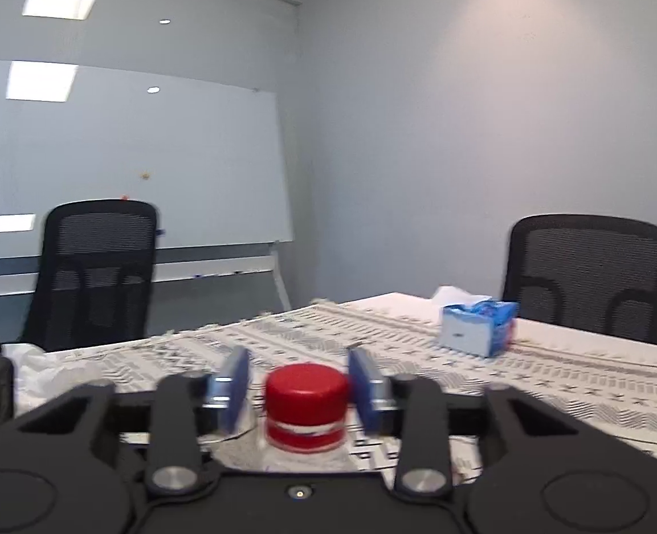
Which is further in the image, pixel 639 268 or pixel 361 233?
pixel 361 233

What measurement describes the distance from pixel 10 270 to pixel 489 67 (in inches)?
88.28

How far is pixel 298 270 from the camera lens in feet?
8.34

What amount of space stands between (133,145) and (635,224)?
196.7cm

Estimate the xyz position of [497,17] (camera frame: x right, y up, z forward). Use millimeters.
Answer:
(790, 1117, 1598)

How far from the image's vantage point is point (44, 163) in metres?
1.50

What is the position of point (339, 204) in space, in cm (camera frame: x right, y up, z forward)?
(6.1, 34.2, 233.4)

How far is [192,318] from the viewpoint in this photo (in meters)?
2.10

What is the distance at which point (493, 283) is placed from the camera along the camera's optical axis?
174.1 centimetres

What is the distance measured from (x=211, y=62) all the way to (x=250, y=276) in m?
1.22

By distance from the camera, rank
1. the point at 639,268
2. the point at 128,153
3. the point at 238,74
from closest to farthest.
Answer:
the point at 639,268 → the point at 128,153 → the point at 238,74

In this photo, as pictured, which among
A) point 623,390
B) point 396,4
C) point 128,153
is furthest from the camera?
point 396,4

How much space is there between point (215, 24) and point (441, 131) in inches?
55.38

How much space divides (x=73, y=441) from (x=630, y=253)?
107.5 cm

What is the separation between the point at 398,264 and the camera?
82.08 inches

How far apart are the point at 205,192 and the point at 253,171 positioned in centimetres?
32.7

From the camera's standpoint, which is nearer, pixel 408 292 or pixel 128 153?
pixel 128 153

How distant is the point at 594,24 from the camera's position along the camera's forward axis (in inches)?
50.80

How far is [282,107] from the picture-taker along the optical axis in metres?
2.45

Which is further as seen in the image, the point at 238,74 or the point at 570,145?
the point at 238,74

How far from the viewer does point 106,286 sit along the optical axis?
102.8 cm

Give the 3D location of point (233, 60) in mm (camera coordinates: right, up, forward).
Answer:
(-531, 1185, 2213)

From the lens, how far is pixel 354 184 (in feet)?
7.41
